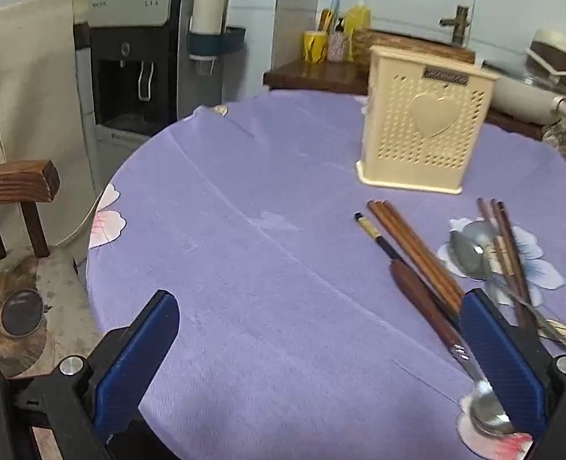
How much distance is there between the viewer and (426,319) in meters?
0.23

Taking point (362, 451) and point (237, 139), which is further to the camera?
point (237, 139)

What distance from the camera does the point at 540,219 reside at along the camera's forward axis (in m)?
0.34

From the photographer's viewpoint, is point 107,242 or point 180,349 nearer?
point 180,349

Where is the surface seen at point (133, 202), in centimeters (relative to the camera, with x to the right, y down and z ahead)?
(-15.4, -2.6, 33.4)

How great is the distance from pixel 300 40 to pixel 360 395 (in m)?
1.16

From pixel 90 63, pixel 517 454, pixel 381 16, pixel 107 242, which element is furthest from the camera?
pixel 381 16

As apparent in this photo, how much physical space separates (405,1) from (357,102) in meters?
0.73

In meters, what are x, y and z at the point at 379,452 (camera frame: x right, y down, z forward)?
(0.048, 0.123, 0.155)

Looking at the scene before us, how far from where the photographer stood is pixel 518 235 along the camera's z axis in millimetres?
318

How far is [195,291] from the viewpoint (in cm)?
24.9

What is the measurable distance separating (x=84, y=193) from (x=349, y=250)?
1.00 m

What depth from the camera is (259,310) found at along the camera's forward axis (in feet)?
0.78

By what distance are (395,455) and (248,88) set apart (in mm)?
1030

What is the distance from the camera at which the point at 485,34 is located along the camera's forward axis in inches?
37.52

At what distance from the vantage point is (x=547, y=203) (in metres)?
0.37

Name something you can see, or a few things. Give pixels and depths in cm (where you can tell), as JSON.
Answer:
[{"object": "metal spoon", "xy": [473, 256], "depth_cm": 28.6}, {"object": "cream perforated utensil holder", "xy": [422, 127], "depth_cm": 34.3}, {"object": "water dispenser", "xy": [137, 65]}, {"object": "wooden-handled spoon", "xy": [436, 318], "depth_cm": 22.8}]

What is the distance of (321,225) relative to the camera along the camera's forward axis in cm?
32.3
